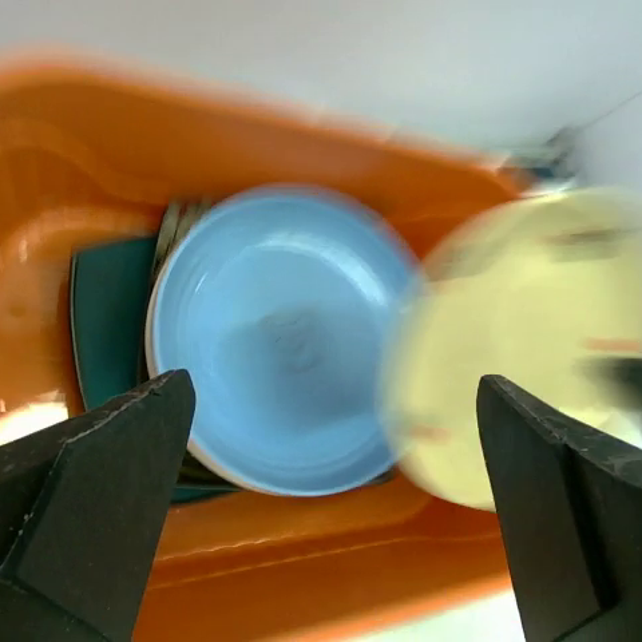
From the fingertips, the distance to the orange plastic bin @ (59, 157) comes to 236 millimetres.
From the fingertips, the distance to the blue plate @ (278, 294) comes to 203 millimetres.
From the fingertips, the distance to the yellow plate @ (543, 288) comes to 133 millimetres.
